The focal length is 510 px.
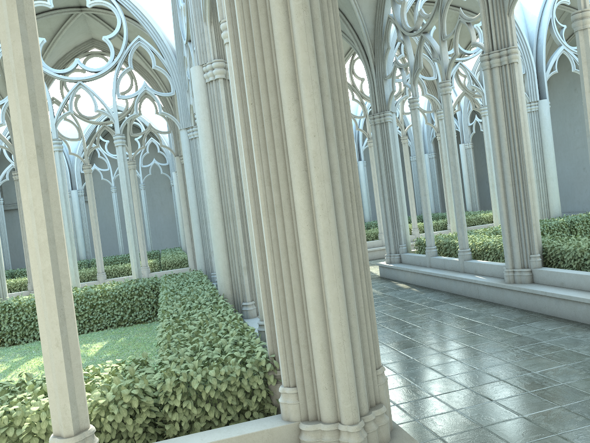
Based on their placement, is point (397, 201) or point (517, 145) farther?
point (397, 201)

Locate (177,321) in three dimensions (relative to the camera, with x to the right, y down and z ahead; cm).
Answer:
(-125, 106, 541)

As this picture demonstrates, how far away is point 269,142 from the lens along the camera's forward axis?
329cm

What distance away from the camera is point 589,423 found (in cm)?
403

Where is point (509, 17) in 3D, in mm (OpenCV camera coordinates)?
(3372, -3210, 8029)

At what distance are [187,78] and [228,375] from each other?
8003 millimetres

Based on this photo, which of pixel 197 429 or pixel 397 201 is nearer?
pixel 197 429

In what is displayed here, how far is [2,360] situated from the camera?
27.7 ft

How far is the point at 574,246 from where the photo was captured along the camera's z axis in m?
7.67

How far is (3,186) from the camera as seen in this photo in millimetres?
25894

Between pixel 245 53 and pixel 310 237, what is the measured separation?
1.27 m

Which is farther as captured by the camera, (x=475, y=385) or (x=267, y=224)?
(x=475, y=385)

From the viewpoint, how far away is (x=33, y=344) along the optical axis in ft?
31.3

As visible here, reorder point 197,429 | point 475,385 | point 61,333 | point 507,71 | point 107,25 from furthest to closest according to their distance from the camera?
point 107,25, point 507,71, point 475,385, point 197,429, point 61,333

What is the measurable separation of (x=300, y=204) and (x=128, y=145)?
44.7 feet

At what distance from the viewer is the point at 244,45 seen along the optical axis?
333cm

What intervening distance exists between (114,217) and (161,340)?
79.3ft

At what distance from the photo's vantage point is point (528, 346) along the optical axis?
20.0ft

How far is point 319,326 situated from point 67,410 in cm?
157

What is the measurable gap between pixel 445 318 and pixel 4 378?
657cm

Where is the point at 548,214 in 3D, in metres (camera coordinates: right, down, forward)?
(6.85, -0.19, 13.78)

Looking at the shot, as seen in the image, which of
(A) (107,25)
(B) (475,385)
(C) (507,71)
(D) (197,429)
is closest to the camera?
(D) (197,429)

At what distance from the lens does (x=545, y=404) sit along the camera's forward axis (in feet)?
14.7
